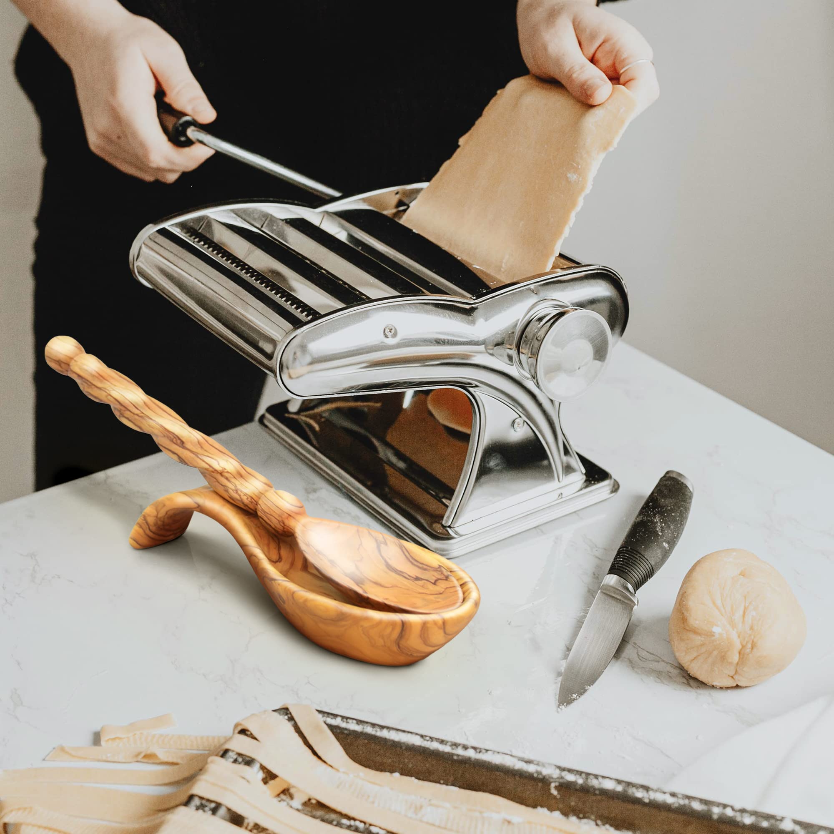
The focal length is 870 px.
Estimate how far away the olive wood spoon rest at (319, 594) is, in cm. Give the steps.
Edges: (134, 526), (462, 630)
Physical size across the view ≈ 24.7 cm
Size in pixels = sqrt((462 - 134)^2 + (630 - 526)^2) = 344 px
Depth = focal length * physical size / size in pixels = 870 * 24.7 / 344 = 62.5 cm
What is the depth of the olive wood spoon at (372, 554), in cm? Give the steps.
Edges: (47, 359), (460, 607)
Physical size across the view ≈ 36.8 cm
Size in pixels = sqrt((460 - 47)^2 + (607 - 359)^2) = 482 px
Depth = focal length * physical size / size in pixels = 870 * 36.8 / 482 = 66.4 cm
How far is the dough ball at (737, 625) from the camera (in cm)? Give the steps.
Edges: (735, 548), (735, 686)
Physical size across the view ≈ 9.9 cm
Size in pixels = 686 - 548 = 138 px
Depth = focal length * physical size / size in pixels = 870 * 9.9 / 138 = 62.4 cm
